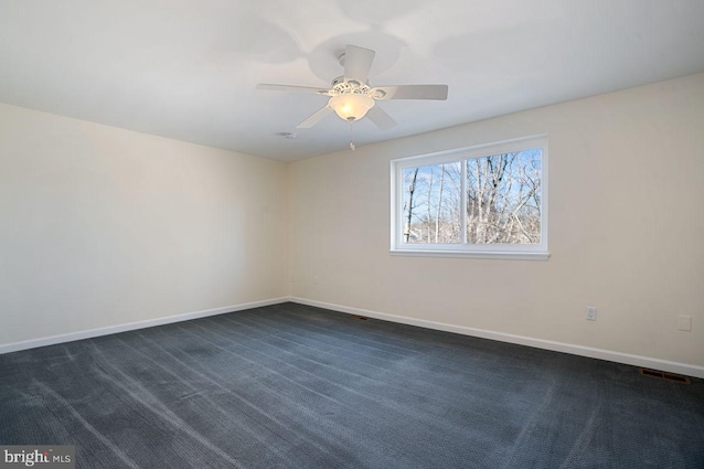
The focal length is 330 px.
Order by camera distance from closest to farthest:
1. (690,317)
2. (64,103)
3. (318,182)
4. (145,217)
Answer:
1. (690,317)
2. (64,103)
3. (145,217)
4. (318,182)

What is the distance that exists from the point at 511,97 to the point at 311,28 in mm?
1960

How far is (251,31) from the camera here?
2033 millimetres

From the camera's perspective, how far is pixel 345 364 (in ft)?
9.46

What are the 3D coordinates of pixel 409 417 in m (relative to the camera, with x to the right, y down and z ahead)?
(0.35, 1.12, 2.05)

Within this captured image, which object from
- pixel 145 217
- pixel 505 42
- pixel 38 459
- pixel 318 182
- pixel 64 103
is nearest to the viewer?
pixel 38 459

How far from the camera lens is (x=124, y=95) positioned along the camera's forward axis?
2.95 m

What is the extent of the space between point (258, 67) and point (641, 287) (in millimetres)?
3529

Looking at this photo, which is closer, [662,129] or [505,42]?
[505,42]

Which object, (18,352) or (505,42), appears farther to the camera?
(18,352)

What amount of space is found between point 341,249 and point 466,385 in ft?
9.26

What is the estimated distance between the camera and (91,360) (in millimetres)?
2978

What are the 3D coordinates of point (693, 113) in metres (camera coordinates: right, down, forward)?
(2.63, -0.94, 2.58)

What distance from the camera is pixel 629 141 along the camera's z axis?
111 inches

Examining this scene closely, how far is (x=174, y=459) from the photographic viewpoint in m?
1.66

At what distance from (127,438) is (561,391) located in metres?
2.76

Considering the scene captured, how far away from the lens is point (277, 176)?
5.59 metres

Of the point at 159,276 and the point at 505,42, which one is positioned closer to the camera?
the point at 505,42

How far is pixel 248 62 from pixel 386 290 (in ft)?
10.1

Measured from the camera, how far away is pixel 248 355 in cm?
310

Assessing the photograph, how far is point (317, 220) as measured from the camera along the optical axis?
529 centimetres

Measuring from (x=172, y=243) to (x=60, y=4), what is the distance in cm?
296

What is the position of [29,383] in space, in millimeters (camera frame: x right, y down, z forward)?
(-2412, 1113, 2493)
